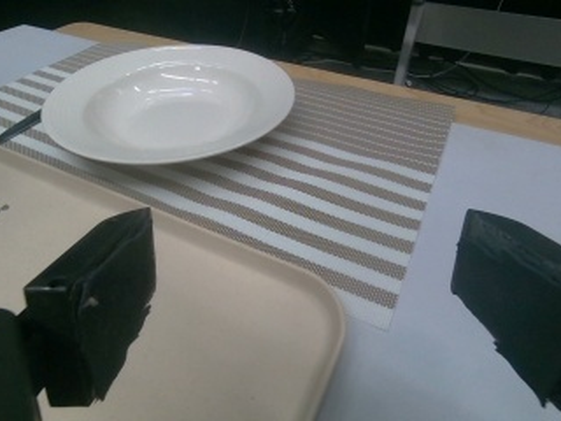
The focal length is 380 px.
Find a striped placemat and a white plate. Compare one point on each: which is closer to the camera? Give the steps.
Striped placemat: at (314, 195), depth: about 28.4 cm
White plate: at (169, 104), depth: about 37.1 cm
Comparison: 28.4 < 37.1
Answer: striped placemat
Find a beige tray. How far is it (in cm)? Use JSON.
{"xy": [234, 353], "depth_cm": 19.4}
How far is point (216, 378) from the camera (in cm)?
18.5
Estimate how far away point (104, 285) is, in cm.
7.0
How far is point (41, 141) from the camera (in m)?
0.34
